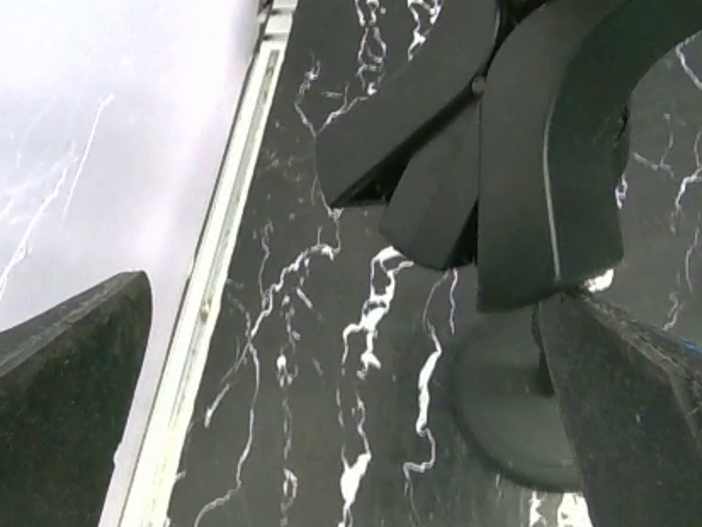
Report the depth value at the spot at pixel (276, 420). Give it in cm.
It's 41.8cm away.
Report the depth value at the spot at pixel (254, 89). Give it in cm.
It's 55.4cm away.
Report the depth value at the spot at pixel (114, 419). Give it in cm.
It's 13.1cm away.
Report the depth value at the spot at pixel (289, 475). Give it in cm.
It's 40.3cm away.
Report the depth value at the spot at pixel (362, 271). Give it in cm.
It's 44.5cm away.
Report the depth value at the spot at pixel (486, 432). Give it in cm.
It's 37.7cm away.
